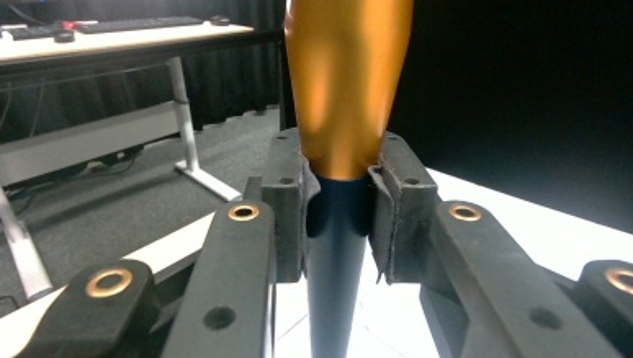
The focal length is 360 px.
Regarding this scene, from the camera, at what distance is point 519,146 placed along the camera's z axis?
0.417m

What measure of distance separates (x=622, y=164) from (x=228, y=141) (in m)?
2.096

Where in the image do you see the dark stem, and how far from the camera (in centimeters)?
(336,288), 10.7 centimeters

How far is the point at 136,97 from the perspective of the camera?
5.785 feet

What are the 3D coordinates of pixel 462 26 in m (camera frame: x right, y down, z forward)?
(0.171, -0.178, 0.414)

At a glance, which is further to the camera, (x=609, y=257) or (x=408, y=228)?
(x=609, y=257)

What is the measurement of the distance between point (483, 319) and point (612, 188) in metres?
0.422

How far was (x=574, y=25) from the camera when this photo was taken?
1.133 feet

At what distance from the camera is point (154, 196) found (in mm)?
1685

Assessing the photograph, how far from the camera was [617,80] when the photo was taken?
1.111 feet

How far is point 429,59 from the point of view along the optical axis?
0.455 meters

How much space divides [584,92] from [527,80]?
54mm

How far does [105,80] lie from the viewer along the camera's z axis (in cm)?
162.5

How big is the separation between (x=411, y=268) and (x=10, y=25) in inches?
59.55

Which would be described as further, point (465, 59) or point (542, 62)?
point (465, 59)

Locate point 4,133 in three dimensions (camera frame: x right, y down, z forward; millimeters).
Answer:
(-1223, -179, 1356)

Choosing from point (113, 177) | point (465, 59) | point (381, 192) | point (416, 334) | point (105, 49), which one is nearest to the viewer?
point (381, 192)

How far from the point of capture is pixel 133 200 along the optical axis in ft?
5.425
